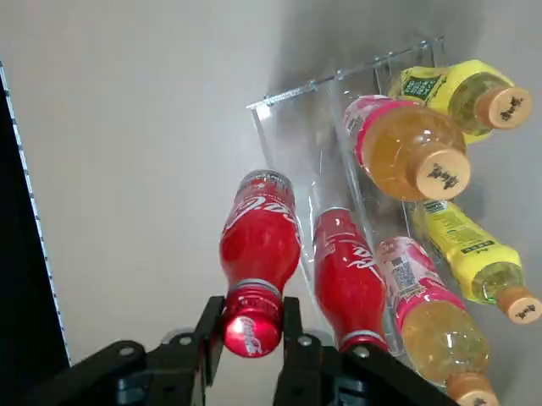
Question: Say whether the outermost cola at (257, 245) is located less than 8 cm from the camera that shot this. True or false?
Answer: False.

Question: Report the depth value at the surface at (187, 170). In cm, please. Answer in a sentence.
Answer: The surface at (187, 170) appears at a camera distance of 50.1 cm.

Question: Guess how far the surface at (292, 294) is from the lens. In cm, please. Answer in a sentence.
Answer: The surface at (292, 294) lies at roughly 55.7 cm from the camera.

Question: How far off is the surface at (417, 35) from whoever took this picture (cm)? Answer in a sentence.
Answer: Seen from the camera, the surface at (417, 35) lies at a depth of 41.0 cm.

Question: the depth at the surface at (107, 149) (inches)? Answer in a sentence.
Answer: The surface at (107, 149) lies at roughly 19.7 in from the camera.

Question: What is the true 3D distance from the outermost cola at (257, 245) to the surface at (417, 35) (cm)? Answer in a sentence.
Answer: The outermost cola at (257, 245) and the surface at (417, 35) are 38.1 cm apart.

